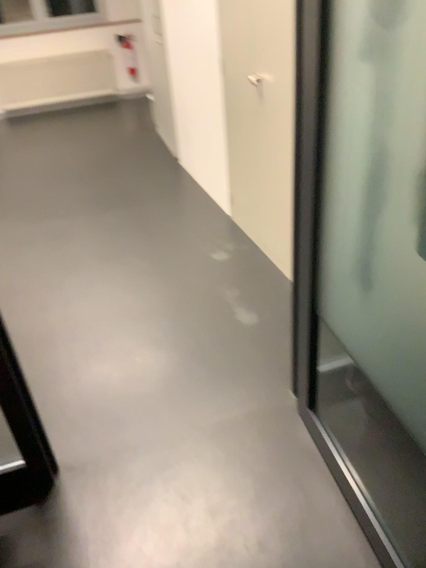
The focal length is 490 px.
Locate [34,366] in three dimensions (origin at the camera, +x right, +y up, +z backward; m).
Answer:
(-0.81, -0.37, -2.25)

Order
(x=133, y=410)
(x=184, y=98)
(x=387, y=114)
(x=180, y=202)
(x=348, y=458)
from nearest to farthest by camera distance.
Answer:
(x=387, y=114) < (x=348, y=458) < (x=133, y=410) < (x=180, y=202) < (x=184, y=98)

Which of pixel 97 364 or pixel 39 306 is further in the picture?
pixel 39 306

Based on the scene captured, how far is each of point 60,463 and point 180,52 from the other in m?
3.32

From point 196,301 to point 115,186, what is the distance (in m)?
2.06

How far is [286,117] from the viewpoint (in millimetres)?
2282

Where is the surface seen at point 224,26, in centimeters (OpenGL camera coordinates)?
(6, 150, -288)

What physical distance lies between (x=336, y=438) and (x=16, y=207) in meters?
3.26

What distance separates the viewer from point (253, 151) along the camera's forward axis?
283cm

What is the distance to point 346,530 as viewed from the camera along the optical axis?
1.45 m

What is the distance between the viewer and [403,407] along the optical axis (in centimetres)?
111

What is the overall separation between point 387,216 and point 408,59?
0.32 meters

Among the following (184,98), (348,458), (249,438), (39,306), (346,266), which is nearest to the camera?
(346,266)

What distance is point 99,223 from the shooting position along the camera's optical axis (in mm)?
3571

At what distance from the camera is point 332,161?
122cm

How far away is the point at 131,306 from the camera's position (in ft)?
8.48

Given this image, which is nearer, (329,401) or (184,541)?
(184,541)

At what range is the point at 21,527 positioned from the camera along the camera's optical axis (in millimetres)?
1564

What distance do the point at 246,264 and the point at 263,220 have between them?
0.28 meters

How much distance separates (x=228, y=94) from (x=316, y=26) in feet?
4.95

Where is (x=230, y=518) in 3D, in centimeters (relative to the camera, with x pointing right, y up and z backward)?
(5, -72, -152)

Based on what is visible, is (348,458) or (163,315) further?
(163,315)

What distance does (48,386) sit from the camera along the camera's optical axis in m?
2.11
